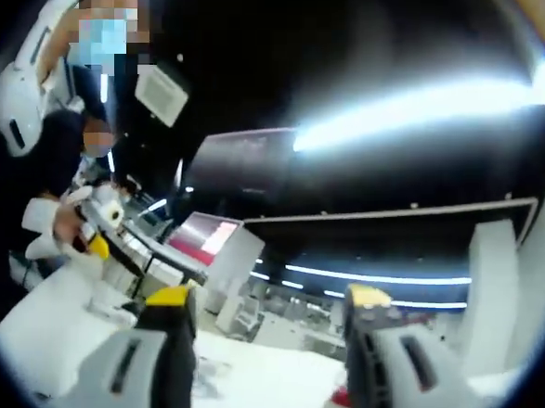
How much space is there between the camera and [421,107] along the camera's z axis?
1.040 m

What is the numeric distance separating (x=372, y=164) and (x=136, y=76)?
393.9 cm

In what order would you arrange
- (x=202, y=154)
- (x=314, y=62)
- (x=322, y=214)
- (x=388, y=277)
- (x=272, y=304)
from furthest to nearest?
1. (x=272, y=304)
2. (x=388, y=277)
3. (x=322, y=214)
4. (x=314, y=62)
5. (x=202, y=154)

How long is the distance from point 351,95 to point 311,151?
1.008 metres

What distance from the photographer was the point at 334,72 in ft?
4.775

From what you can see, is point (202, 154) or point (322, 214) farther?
point (322, 214)

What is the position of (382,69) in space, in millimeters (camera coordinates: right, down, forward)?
(969, -1192, 1204)

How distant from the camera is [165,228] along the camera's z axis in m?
1.350

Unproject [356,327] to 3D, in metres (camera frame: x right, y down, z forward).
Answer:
(0.034, 0.051, 0.063)

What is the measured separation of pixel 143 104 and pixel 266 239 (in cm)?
455.0

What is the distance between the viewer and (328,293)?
192.45 inches

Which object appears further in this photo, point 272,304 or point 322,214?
point 272,304

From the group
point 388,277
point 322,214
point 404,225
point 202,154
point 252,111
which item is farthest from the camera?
point 388,277

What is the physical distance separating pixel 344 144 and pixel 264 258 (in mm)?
4383

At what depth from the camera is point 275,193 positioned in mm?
699

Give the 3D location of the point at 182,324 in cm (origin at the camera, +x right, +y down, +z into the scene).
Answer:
(-4.0, 5.3, 6.8)

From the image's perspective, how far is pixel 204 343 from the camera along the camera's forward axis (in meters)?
0.398

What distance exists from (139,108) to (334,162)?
12.185 feet

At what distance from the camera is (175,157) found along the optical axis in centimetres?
369.7

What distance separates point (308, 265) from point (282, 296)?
1129 millimetres

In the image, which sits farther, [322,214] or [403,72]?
[322,214]

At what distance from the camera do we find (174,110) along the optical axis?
7.759ft

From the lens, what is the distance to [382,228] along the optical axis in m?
2.889
